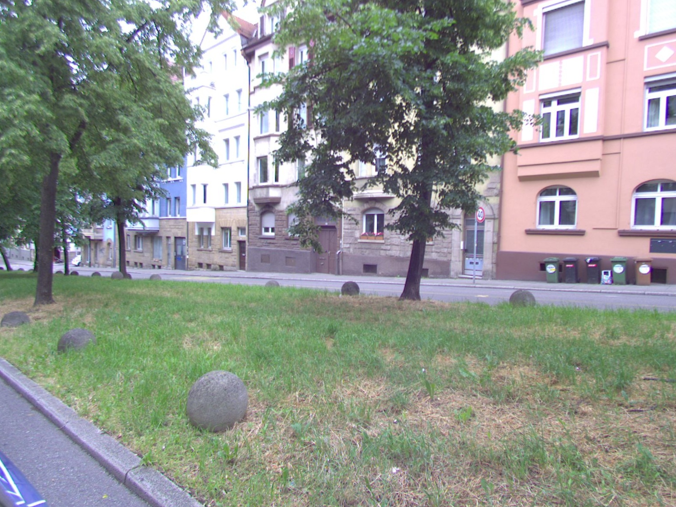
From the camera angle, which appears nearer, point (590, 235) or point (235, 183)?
point (590, 235)

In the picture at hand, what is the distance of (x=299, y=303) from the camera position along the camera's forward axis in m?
9.16

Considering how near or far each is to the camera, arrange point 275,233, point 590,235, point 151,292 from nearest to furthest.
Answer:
point 151,292
point 590,235
point 275,233

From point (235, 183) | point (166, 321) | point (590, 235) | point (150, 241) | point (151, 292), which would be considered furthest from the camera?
point (150, 241)

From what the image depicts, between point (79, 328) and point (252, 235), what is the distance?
2248 centimetres

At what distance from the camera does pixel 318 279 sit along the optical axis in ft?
74.1

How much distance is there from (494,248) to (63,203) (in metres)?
22.0

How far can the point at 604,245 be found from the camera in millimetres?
15341

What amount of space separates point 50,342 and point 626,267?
1599 cm

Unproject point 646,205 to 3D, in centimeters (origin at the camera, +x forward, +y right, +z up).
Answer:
(1491, 1076, 162)

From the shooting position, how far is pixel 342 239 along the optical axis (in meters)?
24.1

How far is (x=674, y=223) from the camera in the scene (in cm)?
1437

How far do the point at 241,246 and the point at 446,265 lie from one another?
1693 centimetres

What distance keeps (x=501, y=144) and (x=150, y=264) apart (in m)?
39.3

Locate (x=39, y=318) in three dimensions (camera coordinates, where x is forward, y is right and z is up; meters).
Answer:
(9.32, -6.39, -1.35)

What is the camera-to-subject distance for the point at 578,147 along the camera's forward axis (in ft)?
51.2

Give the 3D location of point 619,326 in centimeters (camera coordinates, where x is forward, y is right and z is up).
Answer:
(533, 351, -89)

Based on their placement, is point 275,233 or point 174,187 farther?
point 174,187

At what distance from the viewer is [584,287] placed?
46.6 feet

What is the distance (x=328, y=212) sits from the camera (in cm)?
866

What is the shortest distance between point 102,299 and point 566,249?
15.6 metres

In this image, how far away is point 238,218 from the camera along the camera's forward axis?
30885 mm

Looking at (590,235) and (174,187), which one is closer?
(590,235)
